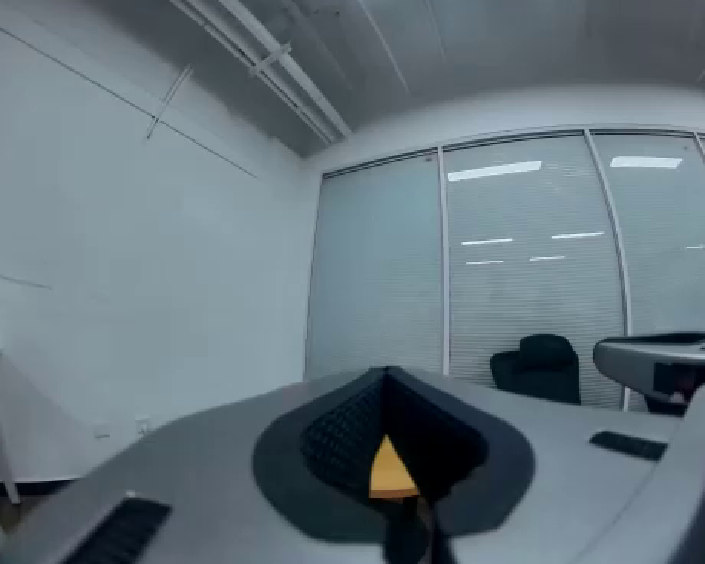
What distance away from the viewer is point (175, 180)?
1046mm

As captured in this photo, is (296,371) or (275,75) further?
(296,371)

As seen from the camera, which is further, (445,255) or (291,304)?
(291,304)

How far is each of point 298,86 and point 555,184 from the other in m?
1.824

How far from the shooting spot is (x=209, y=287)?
4.121ft

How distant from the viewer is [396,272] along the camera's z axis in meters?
1.441

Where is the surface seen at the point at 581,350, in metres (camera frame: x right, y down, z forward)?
(1.207, 0.405, 0.882)

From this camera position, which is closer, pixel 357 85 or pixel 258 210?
pixel 258 210

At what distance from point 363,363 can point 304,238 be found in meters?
1.029

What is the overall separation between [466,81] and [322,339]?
227.6cm

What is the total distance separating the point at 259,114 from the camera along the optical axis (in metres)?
1.474

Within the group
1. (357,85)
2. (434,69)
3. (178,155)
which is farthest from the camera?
(357,85)

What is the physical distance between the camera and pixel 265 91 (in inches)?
58.25

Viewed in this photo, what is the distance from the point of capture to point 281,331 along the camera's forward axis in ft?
5.603

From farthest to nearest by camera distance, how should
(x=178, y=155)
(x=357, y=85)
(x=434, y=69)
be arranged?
(x=357, y=85), (x=434, y=69), (x=178, y=155)

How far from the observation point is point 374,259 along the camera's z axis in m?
1.517

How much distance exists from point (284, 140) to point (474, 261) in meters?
1.746

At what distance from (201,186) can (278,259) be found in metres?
0.729

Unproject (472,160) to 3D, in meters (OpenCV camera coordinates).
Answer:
(0.783, -0.801, 1.269)

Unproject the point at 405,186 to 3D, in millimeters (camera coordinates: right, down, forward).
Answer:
(357, -662, 1478)

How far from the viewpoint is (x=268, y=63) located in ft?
3.358

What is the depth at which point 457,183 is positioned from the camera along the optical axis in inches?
51.42

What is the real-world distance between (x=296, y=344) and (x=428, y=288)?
102.2cm
